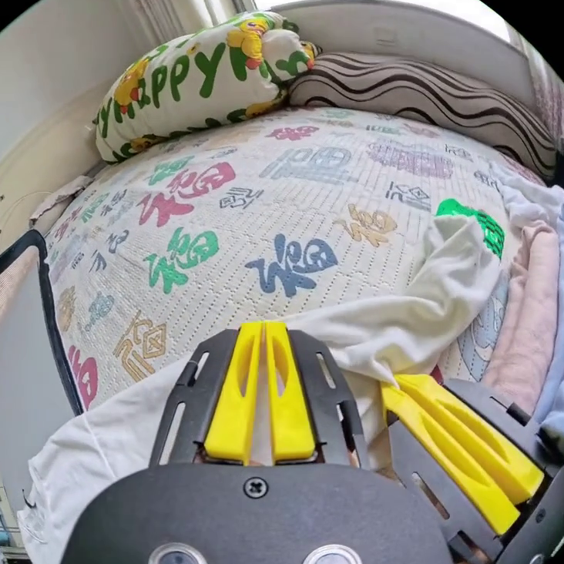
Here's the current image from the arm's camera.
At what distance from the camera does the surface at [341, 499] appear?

3.4 centimetres

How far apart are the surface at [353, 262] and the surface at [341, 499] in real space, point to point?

19.6 centimetres

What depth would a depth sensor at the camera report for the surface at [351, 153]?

35.2 centimetres

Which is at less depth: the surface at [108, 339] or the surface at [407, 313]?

the surface at [407, 313]

